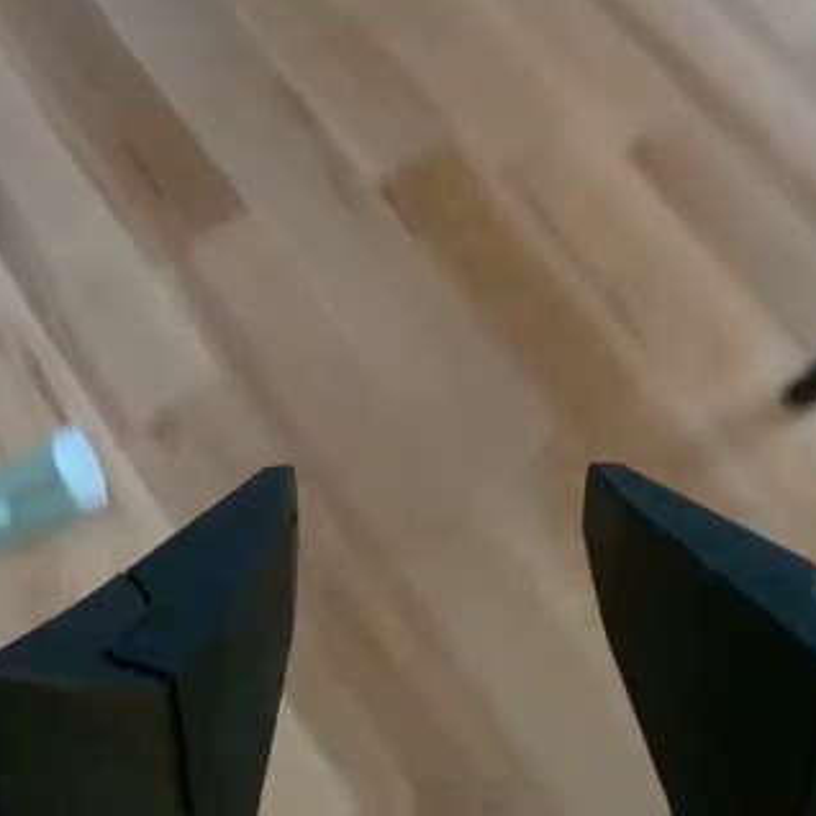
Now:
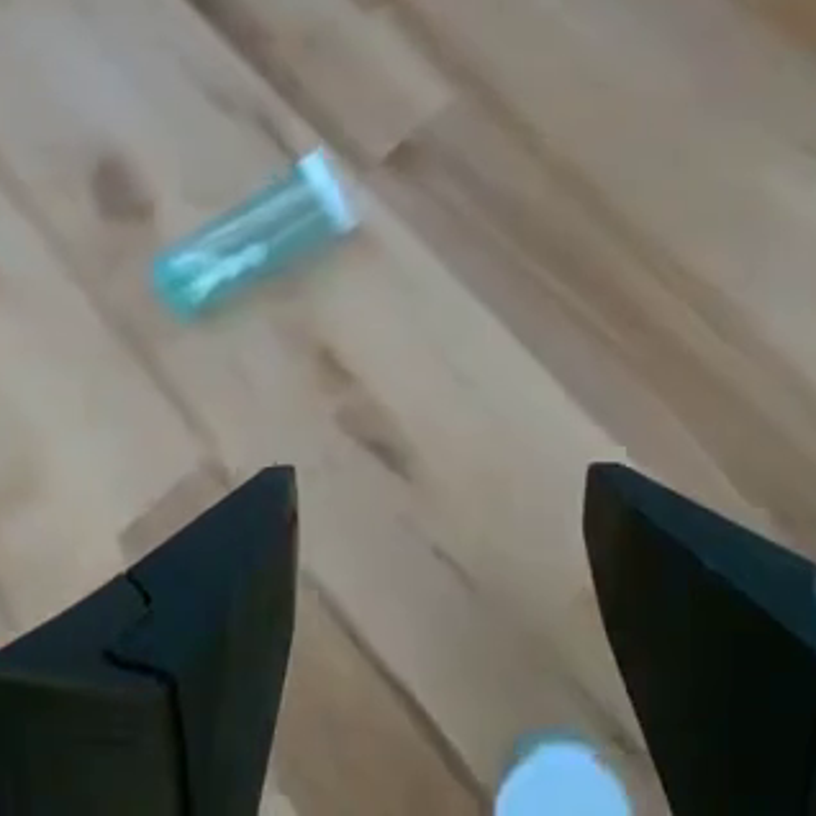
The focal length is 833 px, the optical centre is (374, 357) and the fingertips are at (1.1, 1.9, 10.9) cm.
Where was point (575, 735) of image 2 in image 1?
out of view
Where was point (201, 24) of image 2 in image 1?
out of view
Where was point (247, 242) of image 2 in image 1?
out of view
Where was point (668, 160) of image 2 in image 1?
[404, 467]
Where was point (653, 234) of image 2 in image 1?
[381, 539]
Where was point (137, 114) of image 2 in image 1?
out of view
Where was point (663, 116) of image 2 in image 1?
[405, 424]
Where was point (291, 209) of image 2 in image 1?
[47, 471]
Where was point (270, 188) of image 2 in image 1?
[30, 445]
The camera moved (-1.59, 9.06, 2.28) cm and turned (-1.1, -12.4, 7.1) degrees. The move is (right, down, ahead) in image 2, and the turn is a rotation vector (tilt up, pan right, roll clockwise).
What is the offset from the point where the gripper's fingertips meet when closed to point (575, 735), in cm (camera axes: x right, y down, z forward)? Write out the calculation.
In image 1: out of view, so can't triangulate
Depth ≈ 21.7 cm
Right of the camera = (x - centre x) × depth / focal length = (575 - 374) × 21.7 / 833 = 5.2 cm
Down from the camera = (y - centre y) × depth / focal length = (735 - 357) × 21.7 / 833 = 9.8 cm
From the fingertips = (right, down, depth) - fingertips = (5.2, 9.8, 21.7) - (1.1, 1.9, 10.9) = (4.1, 7.9, 10.8) cm
Is that point where the fingertips would close? no
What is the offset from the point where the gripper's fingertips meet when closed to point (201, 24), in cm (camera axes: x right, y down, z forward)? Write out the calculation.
In image 1: out of view, so can't triangulate
Depth ≈ 30.8 cm
Right of the camera = (x - centre x) × depth / focal length = (201 - 374) × 30.8 / 833 = -6.4 cm
Down from the camera = (y - centre y) × depth / focal length = (24 - 357) × 30.8 / 833 = -12.3 cm
From the fingertips = (right, down, depth) - fingertips = (-6.4, -12.3, 30.8) - (1.1, 1.9, 10.9) = (-7.5, -14.2, 19.9) cm
Is that point where the fingertips would close? no
